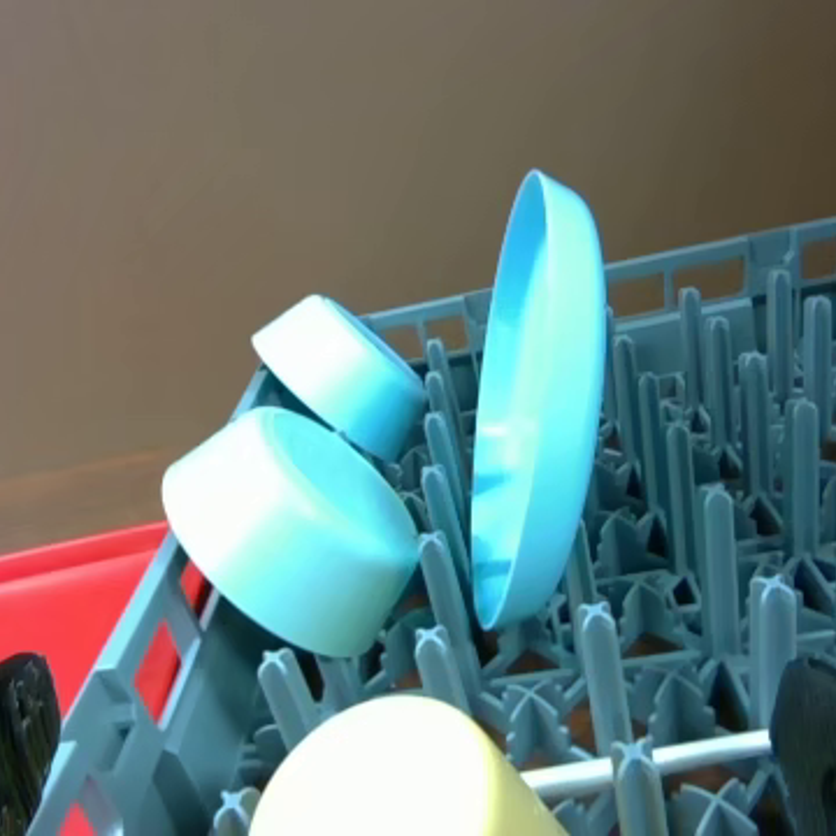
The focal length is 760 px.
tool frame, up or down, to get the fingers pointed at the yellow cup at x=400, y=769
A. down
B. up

A. down

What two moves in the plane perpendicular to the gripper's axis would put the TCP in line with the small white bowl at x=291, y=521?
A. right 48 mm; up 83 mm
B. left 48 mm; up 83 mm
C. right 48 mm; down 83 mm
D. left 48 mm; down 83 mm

D. left 48 mm; down 83 mm

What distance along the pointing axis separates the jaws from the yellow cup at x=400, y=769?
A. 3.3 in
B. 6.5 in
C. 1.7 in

C. 1.7 in

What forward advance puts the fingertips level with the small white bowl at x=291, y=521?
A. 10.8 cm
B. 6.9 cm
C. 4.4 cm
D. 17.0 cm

D. 17.0 cm

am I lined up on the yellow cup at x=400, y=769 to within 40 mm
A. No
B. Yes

A. No

